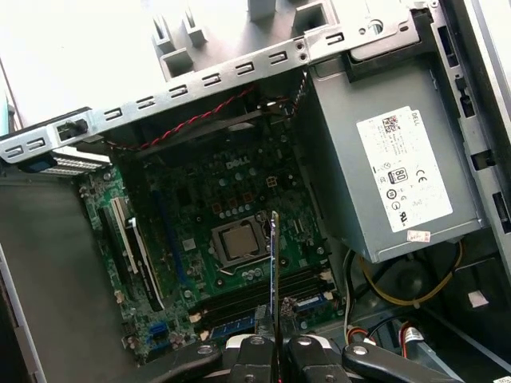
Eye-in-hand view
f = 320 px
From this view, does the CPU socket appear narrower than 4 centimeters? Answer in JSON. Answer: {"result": false}
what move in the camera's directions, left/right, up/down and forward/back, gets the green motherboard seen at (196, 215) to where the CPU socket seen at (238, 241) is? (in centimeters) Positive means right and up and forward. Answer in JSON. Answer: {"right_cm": 5, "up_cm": -3, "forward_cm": -1}
